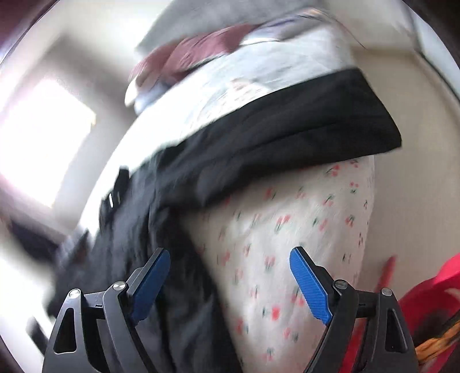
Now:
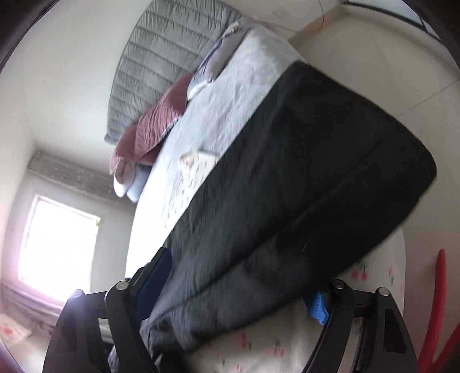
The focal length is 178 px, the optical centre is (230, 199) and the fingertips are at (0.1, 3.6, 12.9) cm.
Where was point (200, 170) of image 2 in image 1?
[250, 93]
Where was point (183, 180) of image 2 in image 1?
[226, 96]
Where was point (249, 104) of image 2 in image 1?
[310, 71]
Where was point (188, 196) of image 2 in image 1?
[231, 107]
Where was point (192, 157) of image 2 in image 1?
[243, 83]
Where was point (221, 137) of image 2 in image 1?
[279, 79]
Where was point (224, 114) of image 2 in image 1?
[284, 68]
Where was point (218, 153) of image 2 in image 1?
[274, 87]
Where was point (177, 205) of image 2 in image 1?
[213, 111]
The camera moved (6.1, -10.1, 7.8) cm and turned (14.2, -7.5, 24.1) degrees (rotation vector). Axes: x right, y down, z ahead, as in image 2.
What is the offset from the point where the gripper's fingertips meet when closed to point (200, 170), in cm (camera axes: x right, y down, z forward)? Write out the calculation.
Same point in image 1: (250, 93)
Lens distortion: too large to triangulate
Depth ≈ 28.7 cm
Right of the camera = (x − centre x) × depth ÷ focal length = (200 − 230) × 28.7 ÷ 178 = -4.8 cm
Down from the camera = (y − centre y) × depth ÷ focal length = (170 − 199) × 28.7 ÷ 178 = -4.7 cm
From the fingertips = (right, down, depth) − fingertips = (-4.8, -4.7, 28.7) − (0.1, 3.6, 12.9) = (-4.9, -8.3, 15.8) cm
Would the fingertips close on that exact spot? no
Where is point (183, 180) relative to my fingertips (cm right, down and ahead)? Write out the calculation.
Same point in image 1: (226, 96)
Lens distortion: too large to triangulate
Depth ≈ 36.3 cm
Right of the camera ≈ -9.8 cm
Down from the camera ≈ -3.9 cm
From the fingertips = (right, down, depth) − fingertips = (-9.8, -3.9, 36.3) − (0.1, 3.6, 12.9) = (-9.9, -7.5, 23.4) cm
Would the fingertips close on that exact spot? no
